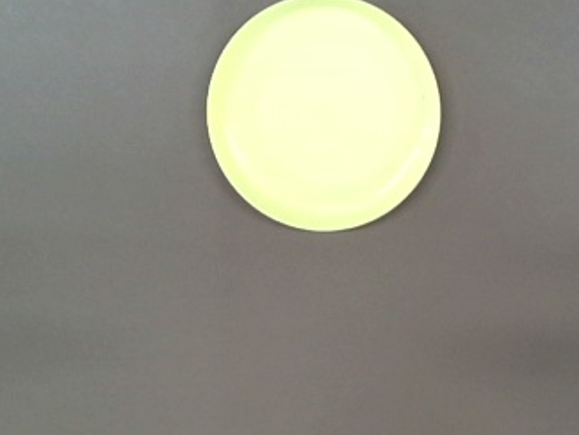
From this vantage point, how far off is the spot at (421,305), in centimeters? Approx. 58.8 centimeters.
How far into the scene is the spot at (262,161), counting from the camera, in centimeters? Approx. 57.7 centimeters.
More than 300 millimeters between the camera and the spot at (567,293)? Yes.
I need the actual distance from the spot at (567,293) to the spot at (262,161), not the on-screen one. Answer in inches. Approx. 11.2 inches.
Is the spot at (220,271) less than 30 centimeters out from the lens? No.
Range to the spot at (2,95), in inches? Approx. 23.3 inches.
